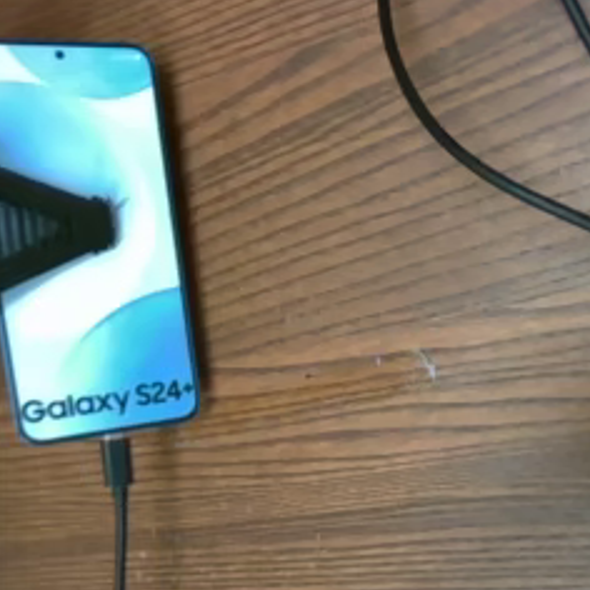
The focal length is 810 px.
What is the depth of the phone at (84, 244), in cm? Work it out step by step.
True size ≈ 15.8 cm
Edges: (52, 42), (115, 430)
Apparent size = √((115 - 52)² + (430 - 42)²) = 393 px
Distance from the camera = focal length × true size / apparent size = 810 × 15.8 / 393 = 32.6 cm
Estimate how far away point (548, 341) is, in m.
0.311
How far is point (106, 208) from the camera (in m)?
0.324
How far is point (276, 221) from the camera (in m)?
0.346
